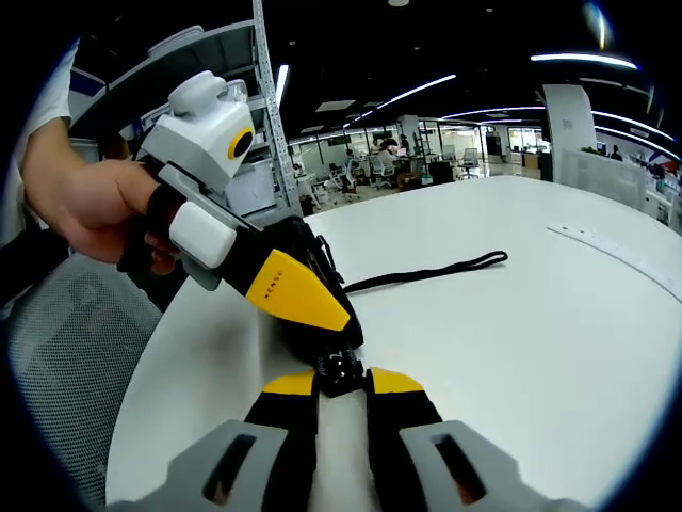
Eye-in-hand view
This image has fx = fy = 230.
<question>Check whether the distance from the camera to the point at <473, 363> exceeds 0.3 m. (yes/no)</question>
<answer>No</answer>
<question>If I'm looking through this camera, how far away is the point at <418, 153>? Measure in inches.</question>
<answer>About 186.1 in</answer>
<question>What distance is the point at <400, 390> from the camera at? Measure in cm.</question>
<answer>About 8.0 cm</answer>
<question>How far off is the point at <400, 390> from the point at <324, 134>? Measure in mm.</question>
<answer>About 6406 mm</answer>
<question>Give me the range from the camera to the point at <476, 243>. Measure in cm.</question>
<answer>About 24.7 cm</answer>
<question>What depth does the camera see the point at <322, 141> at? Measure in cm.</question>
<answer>About 535.1 cm</answer>
